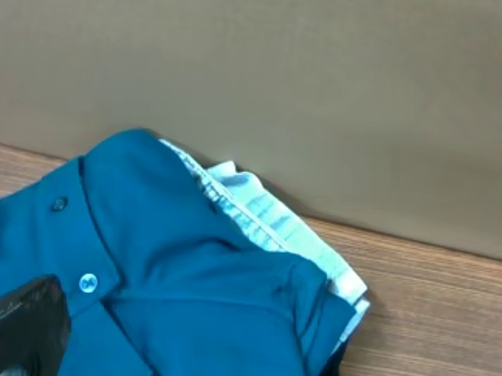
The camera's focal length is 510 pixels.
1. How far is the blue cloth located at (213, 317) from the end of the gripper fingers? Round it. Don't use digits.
twenty-five centimetres
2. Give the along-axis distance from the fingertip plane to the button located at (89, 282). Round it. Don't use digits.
seventeen centimetres
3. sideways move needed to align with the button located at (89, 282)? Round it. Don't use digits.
left: fourteen centimetres
